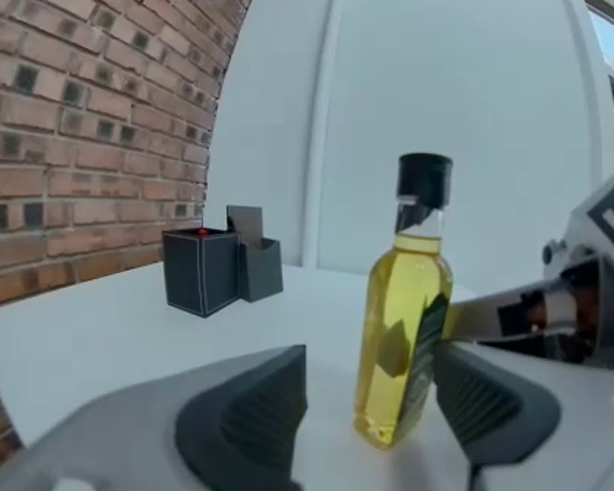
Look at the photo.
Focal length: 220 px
The straight-line distance between the bottle at (404, 320) and the point at (313, 333) is 21.0 cm.
The segment joining the point at (445, 117) and the point at (417, 133) has a length of 9.4 cm.
The camera's distance to the bottle at (404, 320) comes out to 10.3 cm.
The Euclidean distance from the point at (173, 252) to the point at (285, 78) measures 59.9 cm.
